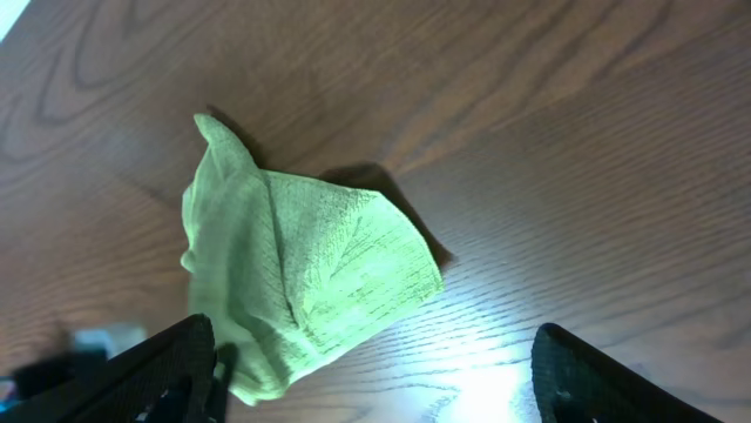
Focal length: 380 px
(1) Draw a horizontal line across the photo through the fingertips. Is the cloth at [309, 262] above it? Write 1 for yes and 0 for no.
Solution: 1
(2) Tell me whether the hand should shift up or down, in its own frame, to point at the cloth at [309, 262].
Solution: down
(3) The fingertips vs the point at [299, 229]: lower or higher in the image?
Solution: lower
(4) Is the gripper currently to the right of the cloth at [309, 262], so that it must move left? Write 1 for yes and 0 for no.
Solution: 1
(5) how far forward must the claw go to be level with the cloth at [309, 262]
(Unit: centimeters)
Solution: 19.3cm
